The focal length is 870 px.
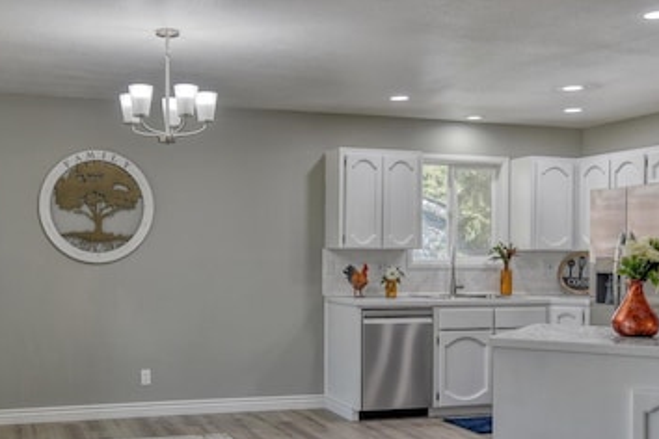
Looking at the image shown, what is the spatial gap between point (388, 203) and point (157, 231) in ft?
6.04

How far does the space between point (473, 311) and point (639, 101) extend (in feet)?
6.43

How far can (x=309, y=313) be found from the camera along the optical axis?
22.9ft

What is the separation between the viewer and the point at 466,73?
556 cm

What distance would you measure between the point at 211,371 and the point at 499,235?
279cm

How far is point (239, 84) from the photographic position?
5.85 m

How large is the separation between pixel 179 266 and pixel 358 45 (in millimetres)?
2552

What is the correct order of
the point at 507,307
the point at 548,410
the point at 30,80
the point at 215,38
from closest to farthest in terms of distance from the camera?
the point at 548,410, the point at 215,38, the point at 30,80, the point at 507,307

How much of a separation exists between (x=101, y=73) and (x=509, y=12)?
8.51ft

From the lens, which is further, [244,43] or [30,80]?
[30,80]

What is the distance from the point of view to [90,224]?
20.7 ft

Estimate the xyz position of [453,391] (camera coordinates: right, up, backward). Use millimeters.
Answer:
(949, -1328, -6719)

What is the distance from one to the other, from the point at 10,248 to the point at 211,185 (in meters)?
1.58

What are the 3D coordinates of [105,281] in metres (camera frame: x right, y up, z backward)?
(-1.67, -0.46, -6.32)

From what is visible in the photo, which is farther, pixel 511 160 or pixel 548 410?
pixel 511 160

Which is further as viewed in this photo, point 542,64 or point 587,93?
point 587,93

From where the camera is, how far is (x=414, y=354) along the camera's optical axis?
21.7 ft

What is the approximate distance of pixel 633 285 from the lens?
12.5ft

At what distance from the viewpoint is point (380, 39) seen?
15.3ft

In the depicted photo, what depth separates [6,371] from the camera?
237 inches

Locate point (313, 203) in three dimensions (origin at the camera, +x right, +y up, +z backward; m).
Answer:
(-0.13, 0.13, -7.04)

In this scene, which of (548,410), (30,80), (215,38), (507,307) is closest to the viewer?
(548,410)

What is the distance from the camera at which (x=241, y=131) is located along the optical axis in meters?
6.81
